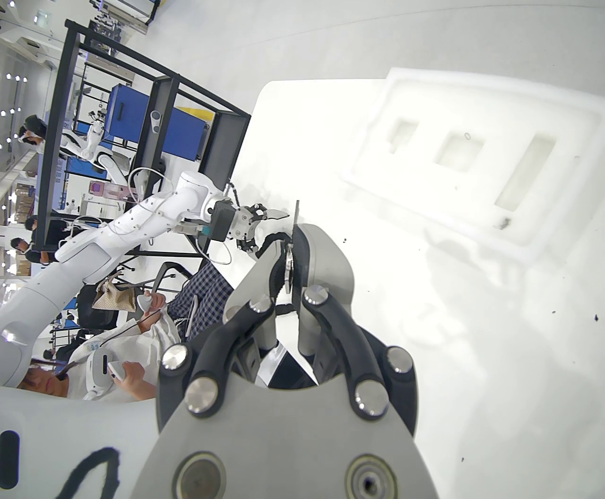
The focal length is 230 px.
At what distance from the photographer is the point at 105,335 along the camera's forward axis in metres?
0.859

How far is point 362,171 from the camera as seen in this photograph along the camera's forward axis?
1.303 feet

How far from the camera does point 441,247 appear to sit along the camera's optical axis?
0.337 metres

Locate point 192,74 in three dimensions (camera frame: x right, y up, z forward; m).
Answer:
(-1.258, 2.058, 2.677)

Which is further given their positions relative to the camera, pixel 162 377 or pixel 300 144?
pixel 300 144

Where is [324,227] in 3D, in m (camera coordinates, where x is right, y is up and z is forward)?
(0.064, 0.027, 0.482)

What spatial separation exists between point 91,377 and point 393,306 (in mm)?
960

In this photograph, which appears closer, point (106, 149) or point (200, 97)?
point (200, 97)

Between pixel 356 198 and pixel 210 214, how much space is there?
31.2 cm

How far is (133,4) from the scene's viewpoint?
329.5cm

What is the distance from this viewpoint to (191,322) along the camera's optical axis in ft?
2.801

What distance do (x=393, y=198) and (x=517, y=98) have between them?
0.202 meters

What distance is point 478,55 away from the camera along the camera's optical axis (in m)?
0.809

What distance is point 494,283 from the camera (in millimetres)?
291

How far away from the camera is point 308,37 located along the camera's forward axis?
1.432m

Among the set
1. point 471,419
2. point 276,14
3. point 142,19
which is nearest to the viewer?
point 471,419

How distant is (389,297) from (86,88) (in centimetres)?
494.1
